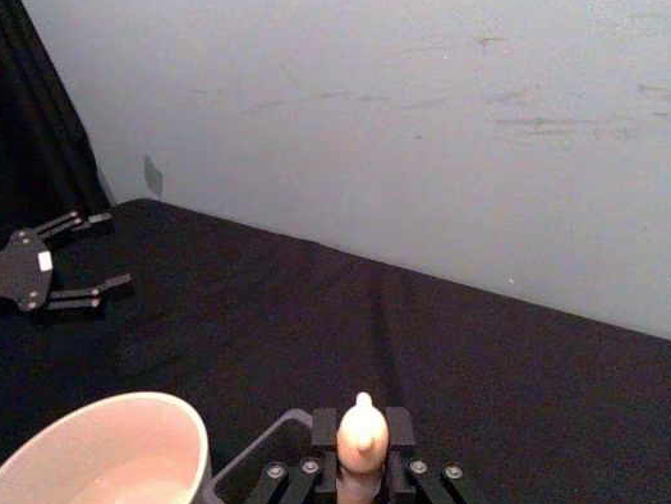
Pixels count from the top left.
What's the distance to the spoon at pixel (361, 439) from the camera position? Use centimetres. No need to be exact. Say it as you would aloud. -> fourteen centimetres
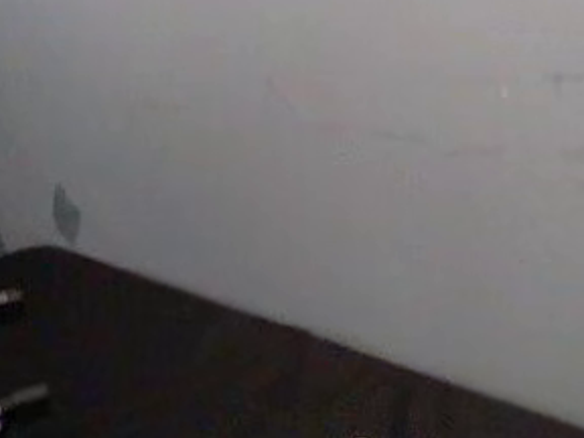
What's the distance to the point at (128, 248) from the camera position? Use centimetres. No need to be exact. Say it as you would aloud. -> eighty-three centimetres
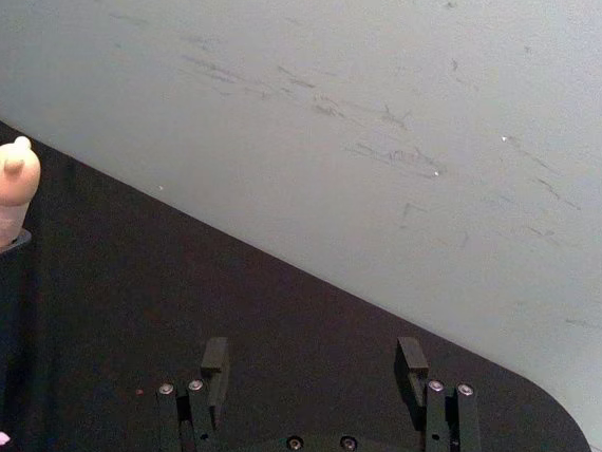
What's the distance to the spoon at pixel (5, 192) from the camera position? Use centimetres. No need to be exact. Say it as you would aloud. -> fourteen centimetres
